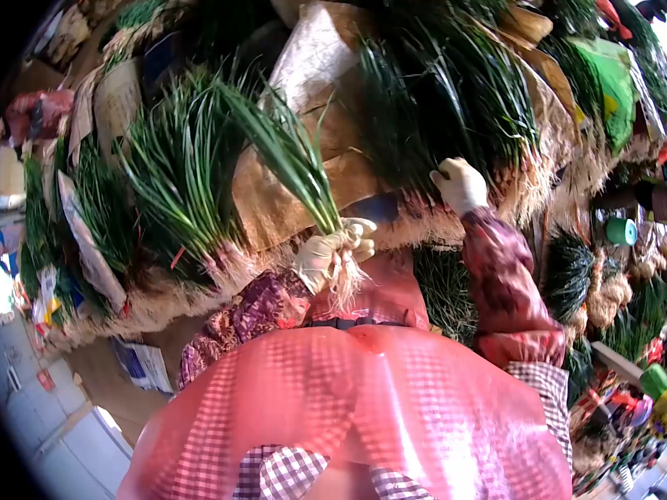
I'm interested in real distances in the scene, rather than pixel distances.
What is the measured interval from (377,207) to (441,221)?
0.144 metres

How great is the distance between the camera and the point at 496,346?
260mm

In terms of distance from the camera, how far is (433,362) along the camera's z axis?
21.4cm

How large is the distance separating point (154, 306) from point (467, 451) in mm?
964

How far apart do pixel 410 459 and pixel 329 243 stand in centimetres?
28.2

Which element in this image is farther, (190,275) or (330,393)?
(190,275)

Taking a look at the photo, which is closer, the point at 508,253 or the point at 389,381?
the point at 389,381

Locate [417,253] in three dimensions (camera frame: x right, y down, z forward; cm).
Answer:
(36.8, 1.4, 108.4)

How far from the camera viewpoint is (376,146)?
1.630 ft

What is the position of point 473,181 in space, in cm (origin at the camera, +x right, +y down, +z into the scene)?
(22.8, -11.5, 36.6)

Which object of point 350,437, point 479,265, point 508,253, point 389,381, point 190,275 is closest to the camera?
point 350,437

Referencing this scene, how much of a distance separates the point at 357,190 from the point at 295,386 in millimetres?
389

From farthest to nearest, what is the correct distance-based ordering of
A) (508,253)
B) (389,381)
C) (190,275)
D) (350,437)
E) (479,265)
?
(190,275) > (479,265) > (508,253) > (389,381) > (350,437)

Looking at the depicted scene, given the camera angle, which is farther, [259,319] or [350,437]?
[259,319]

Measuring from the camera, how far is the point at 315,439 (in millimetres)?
139

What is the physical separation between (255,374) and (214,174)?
392mm

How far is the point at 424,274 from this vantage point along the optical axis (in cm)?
110.2

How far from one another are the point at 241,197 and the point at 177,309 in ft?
2.093

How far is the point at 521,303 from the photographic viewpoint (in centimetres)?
26.9

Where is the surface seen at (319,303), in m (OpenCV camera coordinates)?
(-0.025, 0.092, 0.433)

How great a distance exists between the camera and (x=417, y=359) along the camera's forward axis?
8.51 inches

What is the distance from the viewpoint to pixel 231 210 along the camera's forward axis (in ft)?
1.603

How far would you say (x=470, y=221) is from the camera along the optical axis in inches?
14.06
